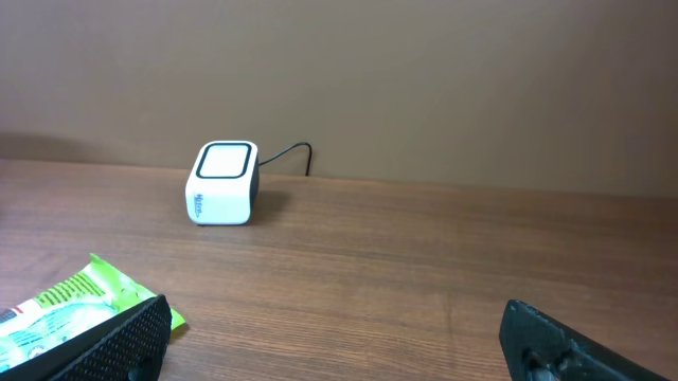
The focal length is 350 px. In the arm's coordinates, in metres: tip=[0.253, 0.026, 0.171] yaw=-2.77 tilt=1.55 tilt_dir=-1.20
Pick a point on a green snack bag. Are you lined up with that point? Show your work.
Green snack bag: at (69, 308)
Spot straight below the gripper: below the image
Gap right in the image ≈ -0.218 m
Gap up in the image ≈ 0.140 m
Image right, in the arm's axes = (cos(yaw), sin(yaw)) = (cos(-2.77), sin(-2.77)) = (-0.932, -0.363)
Image up, in the arm's axes = (-sin(yaw), cos(yaw)) = (0.363, -0.932)
Move = gap right × image right + gap up × image up = -0.218 × (-0.932, -0.363) + 0.140 × (0.363, -0.932) = (0.254, -0.051) m
Goal = tip + move = (0.253, 0.026) + (0.254, -0.051) = (0.507, -0.025) m
Distance to move = √(0.254² + (-0.051)²) = 0.259 m
Lined up (within 0.02 m)? 0.259 ≥ 0.02, so no
